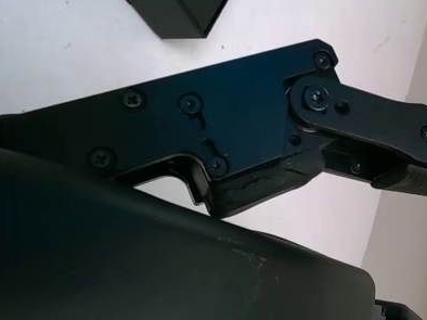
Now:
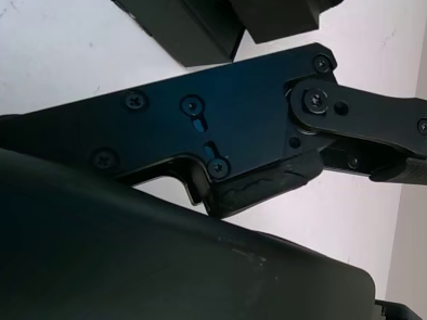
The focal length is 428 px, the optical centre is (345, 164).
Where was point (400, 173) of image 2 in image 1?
on the gripper
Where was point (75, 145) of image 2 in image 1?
on the gripper
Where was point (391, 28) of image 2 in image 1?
[387, 36]
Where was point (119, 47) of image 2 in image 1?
[97, 9]
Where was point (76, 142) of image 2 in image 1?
on the gripper
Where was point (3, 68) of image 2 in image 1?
out of view
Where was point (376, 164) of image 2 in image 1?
on the gripper
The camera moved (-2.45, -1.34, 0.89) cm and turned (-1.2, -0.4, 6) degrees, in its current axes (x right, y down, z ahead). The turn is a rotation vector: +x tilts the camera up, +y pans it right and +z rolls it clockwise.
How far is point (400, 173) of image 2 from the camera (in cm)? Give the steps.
Same point in image 1: it moves with the camera, so can't triangulate
Depth by eye ≈ 10.3 cm
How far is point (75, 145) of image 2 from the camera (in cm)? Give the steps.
Same point in image 1: it moves with the camera, so can't triangulate
Depth by eye ≈ 7.1 cm
